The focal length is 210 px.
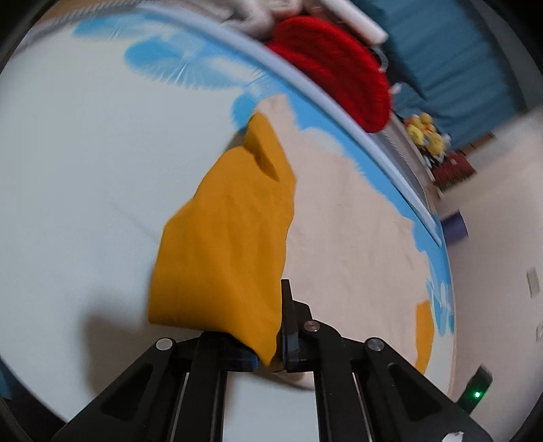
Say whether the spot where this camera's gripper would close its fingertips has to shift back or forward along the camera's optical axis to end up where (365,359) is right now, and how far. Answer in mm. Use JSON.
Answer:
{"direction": "back", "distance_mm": 69}

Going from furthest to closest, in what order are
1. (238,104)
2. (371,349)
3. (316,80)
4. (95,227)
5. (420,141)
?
(420,141) > (316,80) > (238,104) > (95,227) > (371,349)

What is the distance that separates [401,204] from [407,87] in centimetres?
141.4

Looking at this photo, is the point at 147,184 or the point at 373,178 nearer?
the point at 147,184

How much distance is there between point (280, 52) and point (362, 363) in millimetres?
772

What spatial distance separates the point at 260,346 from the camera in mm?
74

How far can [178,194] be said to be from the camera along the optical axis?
200 mm

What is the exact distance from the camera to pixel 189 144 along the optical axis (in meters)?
0.233

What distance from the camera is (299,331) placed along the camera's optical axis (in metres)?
0.079

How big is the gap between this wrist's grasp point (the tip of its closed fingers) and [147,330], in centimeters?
11.0

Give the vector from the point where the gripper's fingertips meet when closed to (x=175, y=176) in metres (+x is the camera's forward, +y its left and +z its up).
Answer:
(0.075, 0.102, 0.094)

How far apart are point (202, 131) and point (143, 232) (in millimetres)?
165

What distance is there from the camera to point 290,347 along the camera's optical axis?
7.1cm

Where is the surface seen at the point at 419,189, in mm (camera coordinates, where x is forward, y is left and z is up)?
(1135, -1014, 284)

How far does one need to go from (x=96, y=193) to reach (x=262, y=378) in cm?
23.8

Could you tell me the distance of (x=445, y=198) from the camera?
3.890 feet

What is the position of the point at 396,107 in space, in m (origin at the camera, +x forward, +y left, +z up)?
(1.357, -1.112, 1.094)

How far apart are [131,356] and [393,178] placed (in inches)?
34.25

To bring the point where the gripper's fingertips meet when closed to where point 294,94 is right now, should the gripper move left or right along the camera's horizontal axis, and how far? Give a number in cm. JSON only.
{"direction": "right", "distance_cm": 6.9}

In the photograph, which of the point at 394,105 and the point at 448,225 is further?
the point at 394,105

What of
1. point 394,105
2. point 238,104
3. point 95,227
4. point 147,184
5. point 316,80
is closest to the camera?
point 95,227

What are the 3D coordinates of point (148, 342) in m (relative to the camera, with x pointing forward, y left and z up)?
(0.130, 0.099, -0.089)

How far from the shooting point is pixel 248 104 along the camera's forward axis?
0.345 meters

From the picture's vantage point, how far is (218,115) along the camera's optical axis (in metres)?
0.284

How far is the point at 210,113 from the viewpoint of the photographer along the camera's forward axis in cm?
27.7

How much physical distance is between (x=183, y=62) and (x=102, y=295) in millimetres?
434

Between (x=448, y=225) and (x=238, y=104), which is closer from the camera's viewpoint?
(x=238, y=104)
